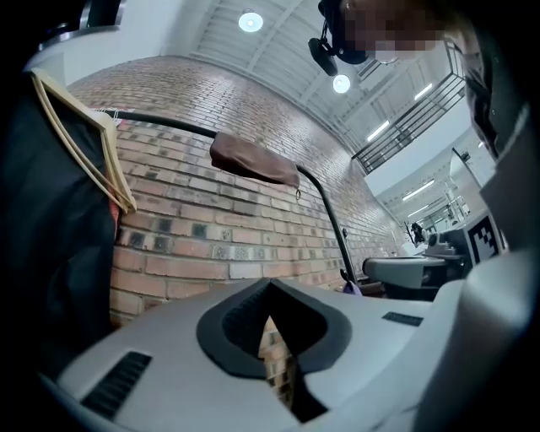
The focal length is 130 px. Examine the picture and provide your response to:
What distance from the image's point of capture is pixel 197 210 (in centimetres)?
40.0

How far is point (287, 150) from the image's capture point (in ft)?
3.25

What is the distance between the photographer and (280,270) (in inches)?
18.50

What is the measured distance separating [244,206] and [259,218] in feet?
0.26

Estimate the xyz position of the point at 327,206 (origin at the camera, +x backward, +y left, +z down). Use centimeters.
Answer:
(-45.1, -21.5, -2.6)

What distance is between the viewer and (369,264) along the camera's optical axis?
12.6 cm

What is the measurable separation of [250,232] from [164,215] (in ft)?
0.99

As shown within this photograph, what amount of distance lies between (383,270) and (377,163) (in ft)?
14.47

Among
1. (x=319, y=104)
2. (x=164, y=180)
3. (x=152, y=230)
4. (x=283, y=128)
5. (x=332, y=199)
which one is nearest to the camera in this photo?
(x=152, y=230)

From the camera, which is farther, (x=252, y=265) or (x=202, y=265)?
(x=252, y=265)

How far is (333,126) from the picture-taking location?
414.0cm

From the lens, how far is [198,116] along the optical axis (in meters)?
0.62

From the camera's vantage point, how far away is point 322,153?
62.65 inches

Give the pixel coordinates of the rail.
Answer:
[162,120]

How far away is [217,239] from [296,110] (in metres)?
3.32

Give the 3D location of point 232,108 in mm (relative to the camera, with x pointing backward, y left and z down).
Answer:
(-888, 326, -906)

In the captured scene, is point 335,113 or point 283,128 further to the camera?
point 335,113

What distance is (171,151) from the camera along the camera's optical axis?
43.1 centimetres
